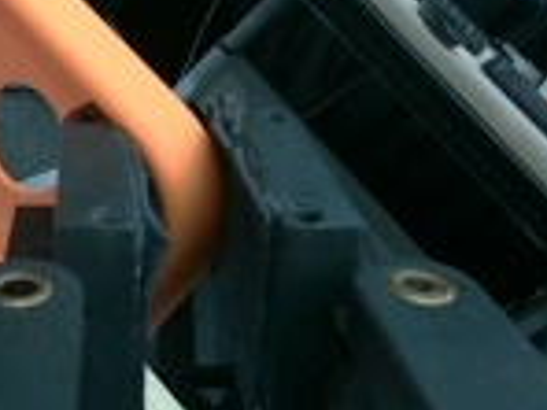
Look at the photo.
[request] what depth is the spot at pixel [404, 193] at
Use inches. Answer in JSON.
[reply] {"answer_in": 75.5}
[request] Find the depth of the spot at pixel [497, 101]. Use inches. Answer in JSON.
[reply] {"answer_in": 46.8}
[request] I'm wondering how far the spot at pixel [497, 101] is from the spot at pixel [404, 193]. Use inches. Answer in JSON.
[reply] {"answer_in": 29.1}
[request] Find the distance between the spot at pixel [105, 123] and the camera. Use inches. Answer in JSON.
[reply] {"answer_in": 3.7}
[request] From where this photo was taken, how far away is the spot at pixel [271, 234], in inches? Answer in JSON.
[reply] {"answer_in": 3.0}
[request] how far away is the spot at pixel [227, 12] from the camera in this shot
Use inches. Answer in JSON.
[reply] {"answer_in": 70.5}
